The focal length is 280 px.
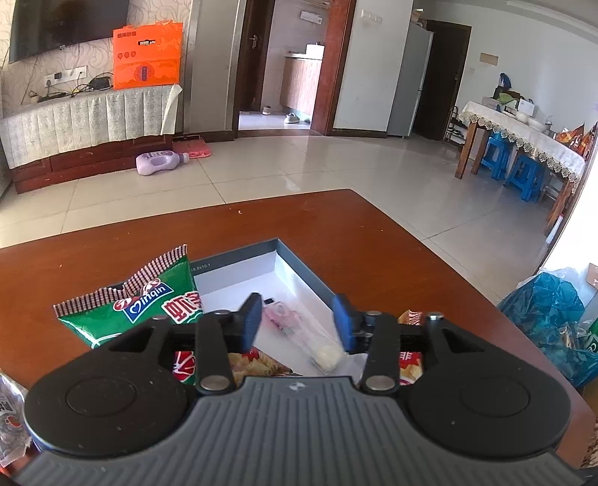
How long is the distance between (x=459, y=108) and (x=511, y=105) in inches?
38.41

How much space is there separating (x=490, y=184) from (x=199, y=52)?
9.962 ft

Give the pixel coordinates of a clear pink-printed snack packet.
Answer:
[299,329]

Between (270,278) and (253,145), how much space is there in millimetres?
1978

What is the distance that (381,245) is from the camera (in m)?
0.365

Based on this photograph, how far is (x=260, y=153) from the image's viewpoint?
1955 mm

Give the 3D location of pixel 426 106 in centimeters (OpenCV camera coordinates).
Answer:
(202.9, -204.7, 382.6)

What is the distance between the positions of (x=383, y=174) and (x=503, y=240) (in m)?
0.994

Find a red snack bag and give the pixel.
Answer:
(409, 359)

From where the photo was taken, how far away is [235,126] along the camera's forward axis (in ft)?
6.899

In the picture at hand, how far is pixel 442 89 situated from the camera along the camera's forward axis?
141.45 inches

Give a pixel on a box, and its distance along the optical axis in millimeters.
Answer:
[239,284], 257 millimeters

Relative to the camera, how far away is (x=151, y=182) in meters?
1.370

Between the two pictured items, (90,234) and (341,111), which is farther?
(341,111)

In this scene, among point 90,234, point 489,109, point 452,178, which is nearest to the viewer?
point 90,234

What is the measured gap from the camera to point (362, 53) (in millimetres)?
2296

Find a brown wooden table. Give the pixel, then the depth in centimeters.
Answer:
(374, 239), 37.4 centimeters

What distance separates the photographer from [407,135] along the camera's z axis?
10.870ft

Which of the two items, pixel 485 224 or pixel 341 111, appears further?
pixel 341 111

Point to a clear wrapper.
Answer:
[9, 411]

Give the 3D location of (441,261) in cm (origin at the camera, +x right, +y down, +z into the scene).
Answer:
(19.8, 3.7, 35.5)

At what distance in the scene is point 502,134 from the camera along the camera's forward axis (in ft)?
6.171

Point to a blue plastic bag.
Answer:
(542, 322)
